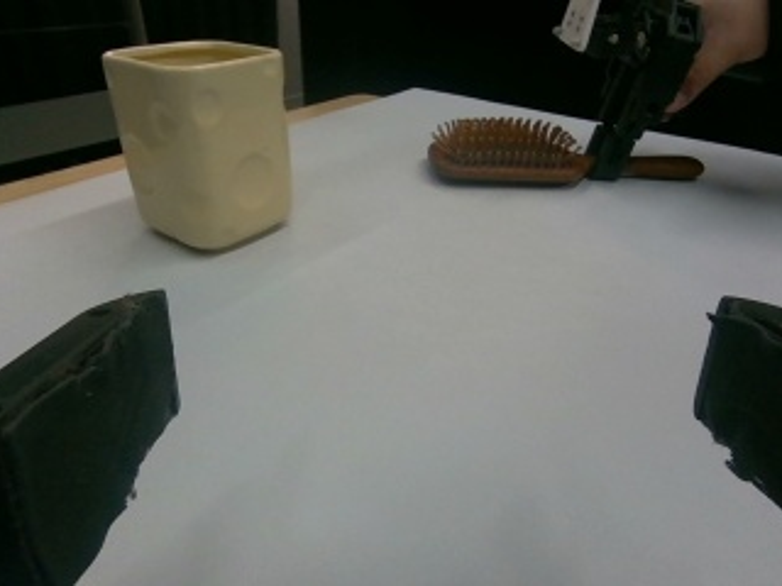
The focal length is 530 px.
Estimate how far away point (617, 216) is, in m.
0.397
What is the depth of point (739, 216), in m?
0.407
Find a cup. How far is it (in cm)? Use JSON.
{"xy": [196, 91], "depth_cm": 27.6}
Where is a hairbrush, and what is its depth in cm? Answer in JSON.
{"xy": [485, 150], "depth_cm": 44.7}
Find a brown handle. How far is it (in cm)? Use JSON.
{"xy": [675, 167], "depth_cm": 45.8}
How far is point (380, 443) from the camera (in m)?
0.209
